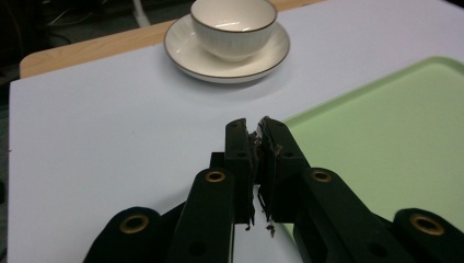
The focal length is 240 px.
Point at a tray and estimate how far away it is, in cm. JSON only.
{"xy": [382, 135], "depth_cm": 28.4}
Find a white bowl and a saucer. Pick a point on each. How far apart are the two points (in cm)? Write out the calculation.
White bowl: pixel (234, 23), depth: about 35.6 cm
Saucer: pixel (200, 64), depth: about 34.6 cm
Offset in the image plane: about 8.1 cm
Depth offset = 35.6 - 34.6 = 1.0 cm
Straight-line distance = sqrt(offset in the image plane^2 + depth offset^2) = sqrt(8.1^2 + 1.0^2) = 8.2 cm
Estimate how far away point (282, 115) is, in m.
0.301
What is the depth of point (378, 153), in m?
0.268
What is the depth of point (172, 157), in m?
0.260
